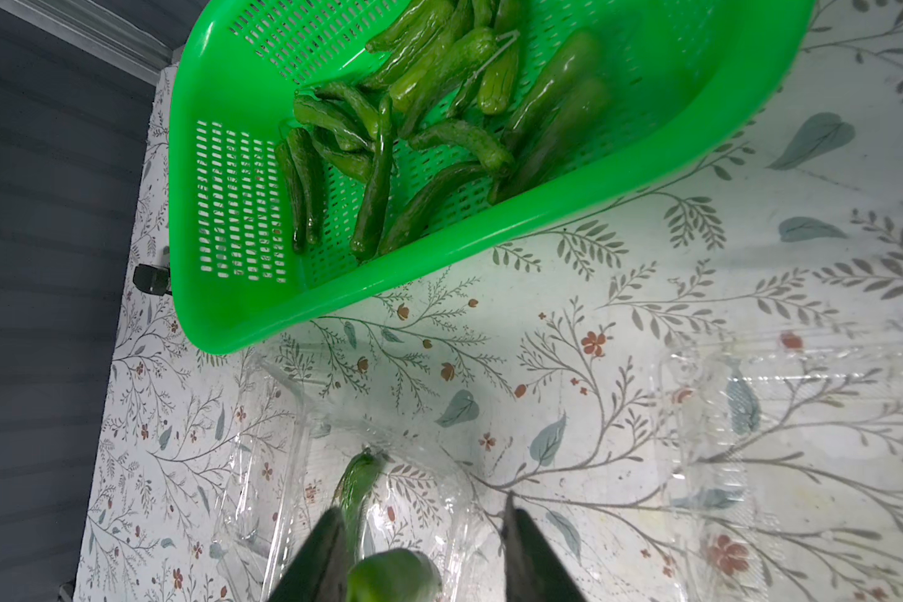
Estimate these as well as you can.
<question>Along the approach axis only, how far from the fingertips to the small green pepper @ (371,597) in centimeters? Reply in plain English.</question>
<answer>Measured along the approach axis, the fingertips are short of the small green pepper @ (371,597) by 4.3 cm.</answer>
<question>I need to line up with the small green pepper @ (371,597). How far sideways in centimeters? Reply in plain English.</question>
<answer>The side-to-side move that centers the gripper on the small green pepper @ (371,597) is 2.6 cm left.</answer>
<question>What's the horizontal offset of the green basket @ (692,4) from the tool tip in this view in centimeters? Reply in plain English.</question>
<answer>To line the gripper up with the green basket, it needs to move 12.4 cm right.</answer>
<question>Can you tell how far the green basket is from the camera in centimeters? Reply in plain English.</question>
<answer>The image puts the green basket at a depth of 19.7 cm.</answer>
<question>For the small green pepper @ (371,597), give the up-or-down offset from the gripper's boresight in the wrist image. Use centimeters. Reply in plain English.</question>
<answer>Seen from the wrist camera, the small green pepper @ (371,597) sits off the gripper axis vertically, at 10.0 cm down.</answer>
<question>What vertical correction in the tool frame aligns the tool tip with the green basket in centimeters? Reply in plain English.</question>
<answer>In the tool frame, the up-or-down offset from the tool line to the green basket is 11.5 cm up.</answer>
